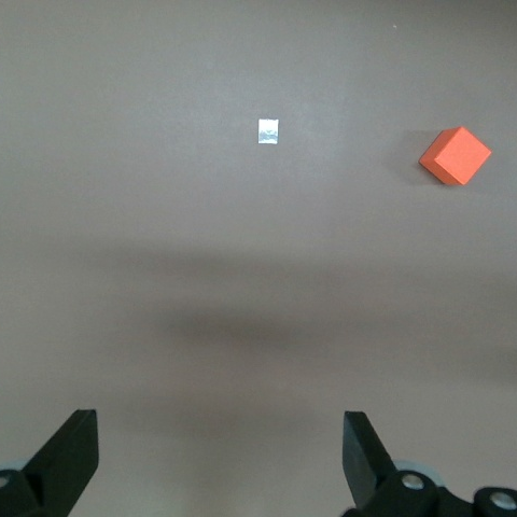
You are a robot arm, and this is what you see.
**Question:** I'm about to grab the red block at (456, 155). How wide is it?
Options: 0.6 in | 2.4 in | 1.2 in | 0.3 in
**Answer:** 2.4 in

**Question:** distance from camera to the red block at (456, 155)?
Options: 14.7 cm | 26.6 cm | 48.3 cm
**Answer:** 48.3 cm

